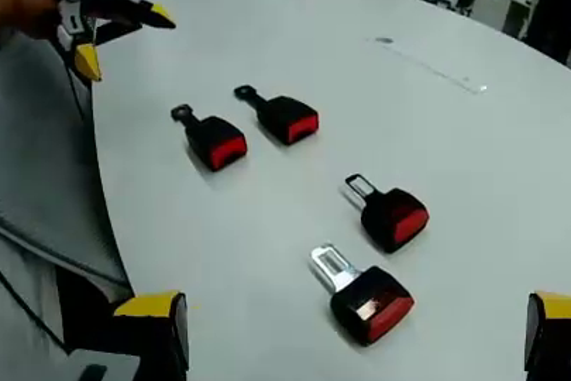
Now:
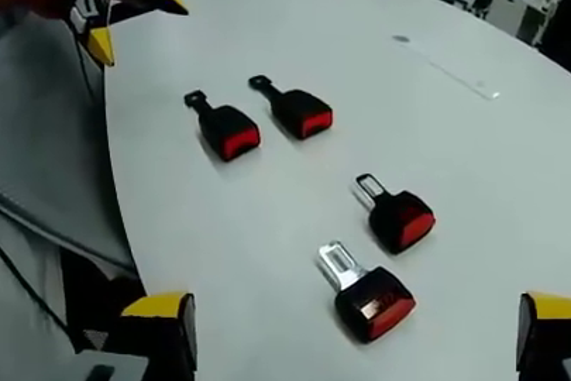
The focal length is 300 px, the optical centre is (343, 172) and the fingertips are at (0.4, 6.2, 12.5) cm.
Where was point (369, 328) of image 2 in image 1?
[367, 329]
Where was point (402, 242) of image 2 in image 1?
[396, 240]
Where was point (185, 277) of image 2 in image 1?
[178, 285]
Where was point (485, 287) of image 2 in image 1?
[485, 282]
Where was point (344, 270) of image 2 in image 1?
[338, 272]
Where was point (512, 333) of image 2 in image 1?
[520, 333]
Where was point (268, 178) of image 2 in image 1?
[257, 185]
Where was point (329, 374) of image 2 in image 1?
[328, 378]
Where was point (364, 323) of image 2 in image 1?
[361, 325]
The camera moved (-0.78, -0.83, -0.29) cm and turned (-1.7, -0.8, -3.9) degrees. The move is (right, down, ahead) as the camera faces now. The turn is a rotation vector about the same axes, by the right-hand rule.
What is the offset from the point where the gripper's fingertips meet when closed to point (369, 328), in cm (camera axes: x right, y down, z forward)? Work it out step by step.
Match in image 1: (367, 329)
Lens distortion: too large to triangulate
Depth by eye ≈ 20.5 cm
Right of the camera ≈ 2.0 cm
Down from the camera ≈ 11.8 cm
From the fingertips = (right, down, depth) − fingertips = (2.0, 11.8, 20.5) − (0.4, 6.2, 12.5) = (1.6, 5.6, 8.0) cm
Between the fingers? no
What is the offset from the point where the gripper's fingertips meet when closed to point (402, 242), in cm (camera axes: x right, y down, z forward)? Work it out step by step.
Match in image 1: (396, 240)
Lens distortion: small
With the camera's turn undone = (396, 240) rotated by (1.7, 0.8, 3.9) degrees = (396, 234)
Disparity in y = 234 − 242 = -8 px, too small to triangulate
Depth by eye ≈ 27.0 cm
Right of the camera ≈ 5.5 cm
Down from the camera ≈ 6.5 cm
From the fingertips = (right, down, depth) − fingertips = (5.5, 6.5, 27.0) − (0.4, 6.2, 12.5) = (5.1, 0.3, 14.5) cm
Between the fingers? no
